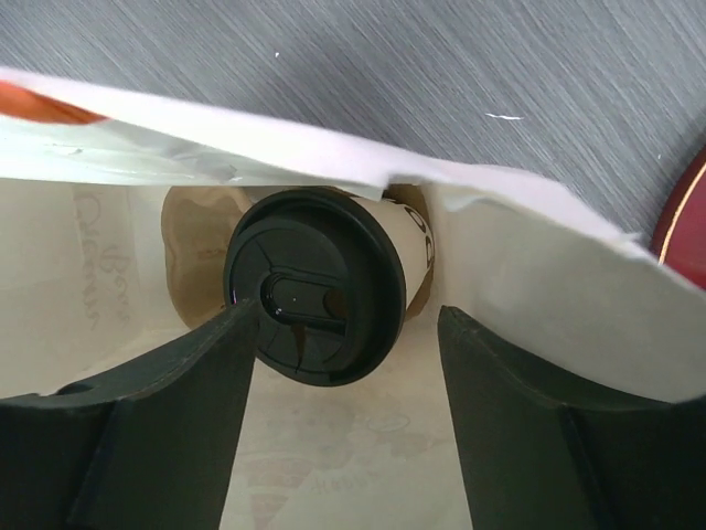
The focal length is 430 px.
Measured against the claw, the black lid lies left.
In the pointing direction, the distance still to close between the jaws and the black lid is 3.5 centimeters.
